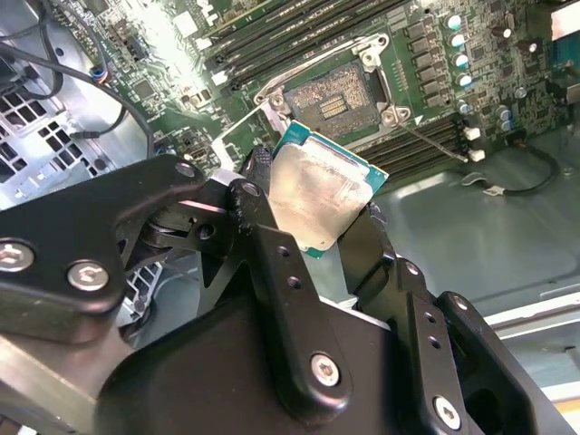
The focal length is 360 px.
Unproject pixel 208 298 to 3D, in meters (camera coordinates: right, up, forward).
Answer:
(-0.023, -0.024, 0.102)

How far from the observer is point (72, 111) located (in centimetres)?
28.9

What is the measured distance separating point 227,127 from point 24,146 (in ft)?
0.48

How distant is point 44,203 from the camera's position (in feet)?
0.23

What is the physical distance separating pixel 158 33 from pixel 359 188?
0.632 feet

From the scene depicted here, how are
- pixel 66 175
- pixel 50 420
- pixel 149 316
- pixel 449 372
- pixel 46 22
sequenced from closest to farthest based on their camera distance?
pixel 50 420
pixel 449 372
pixel 46 22
pixel 66 175
pixel 149 316

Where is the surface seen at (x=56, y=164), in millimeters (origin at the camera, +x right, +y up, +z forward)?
(-177, 39, 273)

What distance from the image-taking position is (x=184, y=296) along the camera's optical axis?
0.34 meters

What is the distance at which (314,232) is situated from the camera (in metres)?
0.15

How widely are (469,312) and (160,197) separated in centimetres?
9.1

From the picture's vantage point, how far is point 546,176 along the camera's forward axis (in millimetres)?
248

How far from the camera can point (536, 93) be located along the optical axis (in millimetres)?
261

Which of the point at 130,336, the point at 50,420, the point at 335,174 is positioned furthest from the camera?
the point at 130,336

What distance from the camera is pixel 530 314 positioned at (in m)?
0.18

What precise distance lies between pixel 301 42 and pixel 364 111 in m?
0.07

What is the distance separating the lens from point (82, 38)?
0.807ft

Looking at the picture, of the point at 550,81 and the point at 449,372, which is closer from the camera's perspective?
the point at 449,372

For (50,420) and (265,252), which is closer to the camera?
(50,420)

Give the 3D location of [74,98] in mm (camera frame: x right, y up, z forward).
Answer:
(-170, 94, 283)

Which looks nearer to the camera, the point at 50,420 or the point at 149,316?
the point at 50,420

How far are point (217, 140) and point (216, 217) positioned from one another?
5.59 inches

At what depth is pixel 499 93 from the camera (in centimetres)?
26.1

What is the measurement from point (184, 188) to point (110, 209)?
0.02m
